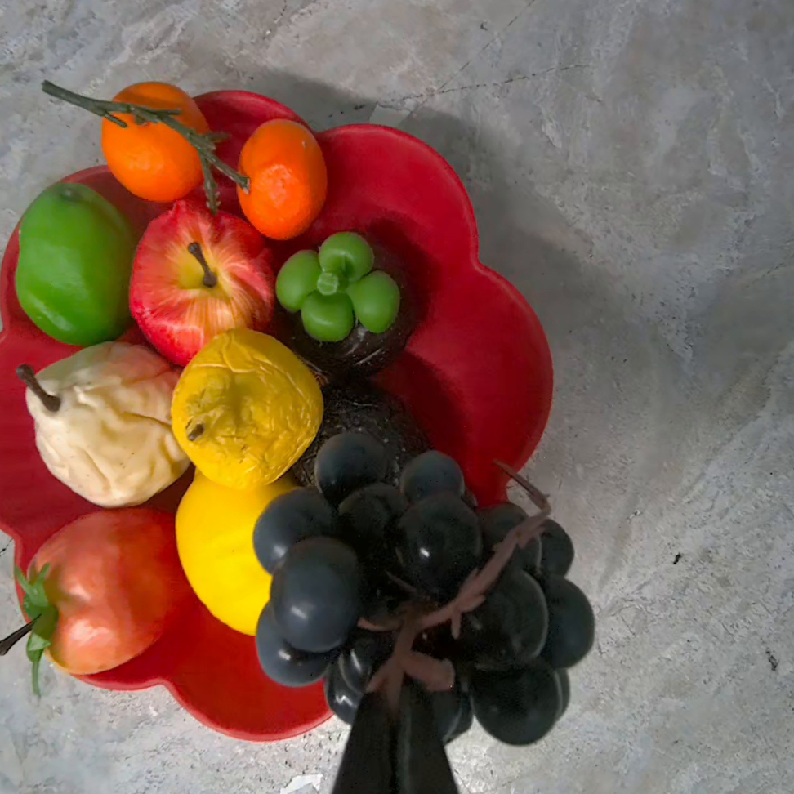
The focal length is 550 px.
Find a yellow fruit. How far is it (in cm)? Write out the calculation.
Pixel: (247, 395)
Opposite edges: (195, 465), (293, 354)
Size in pixels = √((293 − 195)² + (465 − 354)²) = 148 px
Actual size ≈ 5.0 cm
Distance = focal length × actual size ÷ size in pixels = 550 × 5.0 ÷ 148 = 18.6 cm
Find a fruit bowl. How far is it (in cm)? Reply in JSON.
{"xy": [470, 378], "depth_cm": 25.5}
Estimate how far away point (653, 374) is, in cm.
27.0
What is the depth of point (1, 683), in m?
0.288
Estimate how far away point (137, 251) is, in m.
0.223
